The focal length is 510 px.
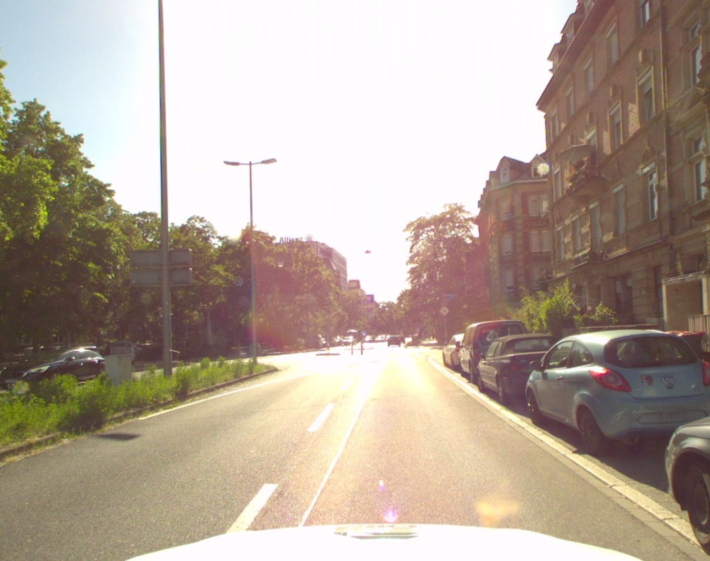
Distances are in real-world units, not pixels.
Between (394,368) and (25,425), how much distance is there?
1642 cm

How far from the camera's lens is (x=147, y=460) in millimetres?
6178

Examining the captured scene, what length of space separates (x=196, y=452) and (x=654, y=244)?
60.2 feet

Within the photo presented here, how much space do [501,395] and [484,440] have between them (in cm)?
382

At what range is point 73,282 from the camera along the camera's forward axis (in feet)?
104

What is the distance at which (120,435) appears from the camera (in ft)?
25.9

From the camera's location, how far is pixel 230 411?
10298 millimetres

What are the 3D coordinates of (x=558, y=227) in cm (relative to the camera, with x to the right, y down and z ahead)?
(1251, -312, 3137)

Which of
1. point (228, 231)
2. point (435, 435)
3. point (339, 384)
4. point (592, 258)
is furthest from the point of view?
point (228, 231)

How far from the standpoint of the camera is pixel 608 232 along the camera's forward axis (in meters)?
23.8

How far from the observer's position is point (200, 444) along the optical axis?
7192mm

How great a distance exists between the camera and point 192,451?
6.66 metres

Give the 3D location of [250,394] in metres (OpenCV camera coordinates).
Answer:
(-2.74, 2.99, 13.28)

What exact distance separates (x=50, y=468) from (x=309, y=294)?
223 feet

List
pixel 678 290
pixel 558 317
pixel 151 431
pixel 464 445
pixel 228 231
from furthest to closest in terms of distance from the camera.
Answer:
1. pixel 228 231
2. pixel 558 317
3. pixel 678 290
4. pixel 151 431
5. pixel 464 445

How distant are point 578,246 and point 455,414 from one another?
72.0ft

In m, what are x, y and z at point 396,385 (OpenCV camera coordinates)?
(1.26, 3.13, 14.96)

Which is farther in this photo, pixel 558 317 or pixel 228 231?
pixel 228 231

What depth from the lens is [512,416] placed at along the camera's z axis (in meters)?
9.12

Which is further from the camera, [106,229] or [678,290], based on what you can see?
[106,229]

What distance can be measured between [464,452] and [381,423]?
7.81 feet

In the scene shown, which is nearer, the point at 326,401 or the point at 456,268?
the point at 326,401

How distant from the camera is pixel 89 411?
8.52 meters
